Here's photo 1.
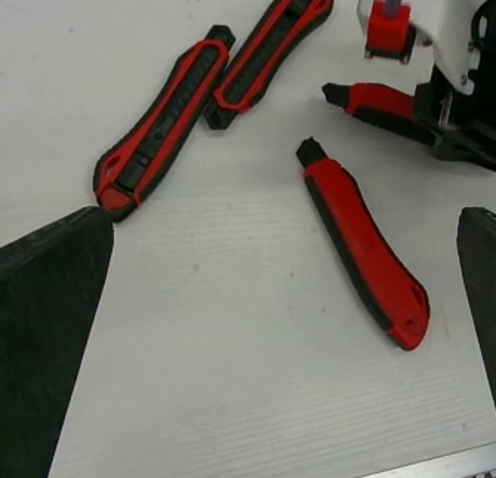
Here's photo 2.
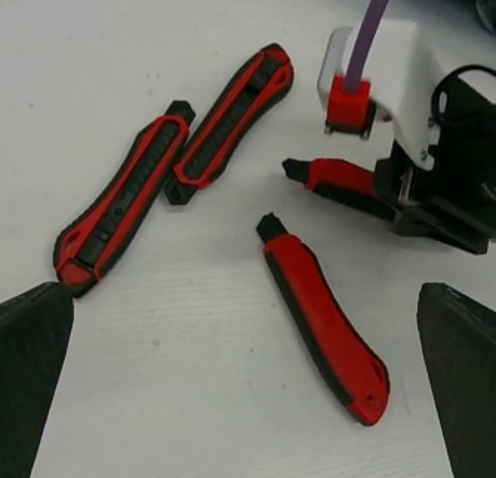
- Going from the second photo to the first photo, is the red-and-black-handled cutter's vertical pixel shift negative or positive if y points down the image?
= negative
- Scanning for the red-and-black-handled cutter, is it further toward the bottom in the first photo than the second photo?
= no
